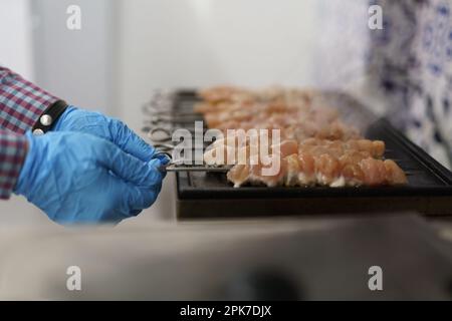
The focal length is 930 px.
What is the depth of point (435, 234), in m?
1.360
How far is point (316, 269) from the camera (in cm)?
131.8
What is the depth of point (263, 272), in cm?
130.6
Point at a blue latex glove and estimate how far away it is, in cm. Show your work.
Pixel: (85, 179)
Edge pixels: (22, 169), (159, 191)
Size in the image = √((159 − 22)² + (191 − 169)²) = 139 px
Real size ≈ 17.0 cm
Depth = focal length × real size / size in the image = 930 × 17.0 / 139 = 113.7 cm
